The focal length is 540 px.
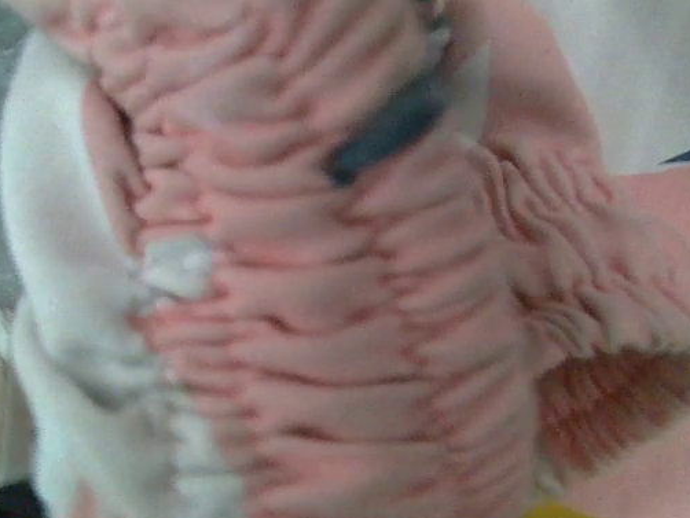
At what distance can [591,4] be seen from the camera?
0.142m

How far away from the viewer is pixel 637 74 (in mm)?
143

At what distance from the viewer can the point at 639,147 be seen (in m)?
0.147

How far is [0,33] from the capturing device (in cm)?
23.2

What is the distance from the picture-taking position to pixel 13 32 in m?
0.230

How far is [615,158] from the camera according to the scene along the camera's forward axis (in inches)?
5.87

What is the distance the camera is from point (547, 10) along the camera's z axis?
0.473 feet

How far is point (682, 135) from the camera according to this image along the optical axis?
5.62 inches
